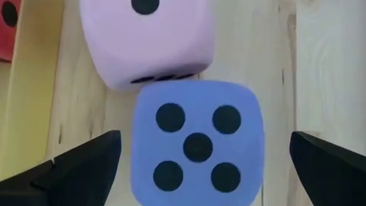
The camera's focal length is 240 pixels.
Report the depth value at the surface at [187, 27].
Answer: 147 mm
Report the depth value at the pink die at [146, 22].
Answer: 146 mm
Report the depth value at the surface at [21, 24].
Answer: 158 mm
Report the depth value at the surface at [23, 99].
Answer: 168 mm
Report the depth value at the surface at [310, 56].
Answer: 231 mm
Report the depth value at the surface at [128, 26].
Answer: 145 mm
